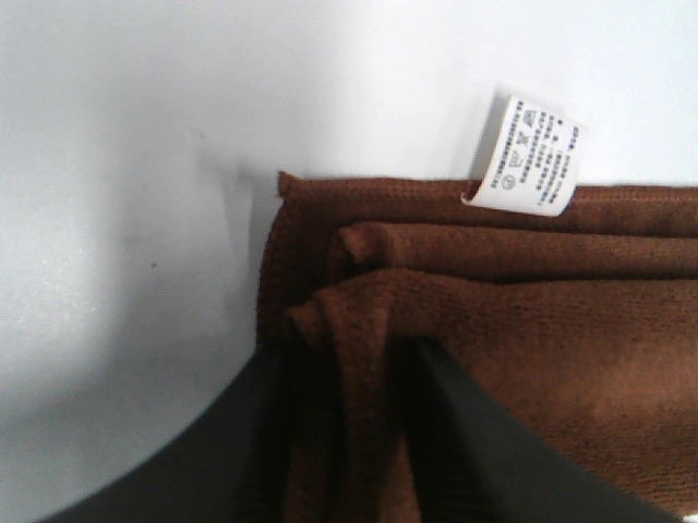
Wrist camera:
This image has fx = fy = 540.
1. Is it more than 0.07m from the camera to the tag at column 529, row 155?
yes
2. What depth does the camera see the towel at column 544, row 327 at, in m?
around 0.126m
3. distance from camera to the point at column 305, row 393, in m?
around 0.113m
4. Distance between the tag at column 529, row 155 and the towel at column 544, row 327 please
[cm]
around 4.3cm
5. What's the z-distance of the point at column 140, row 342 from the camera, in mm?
around 117mm
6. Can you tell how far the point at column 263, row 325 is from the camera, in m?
around 0.122m
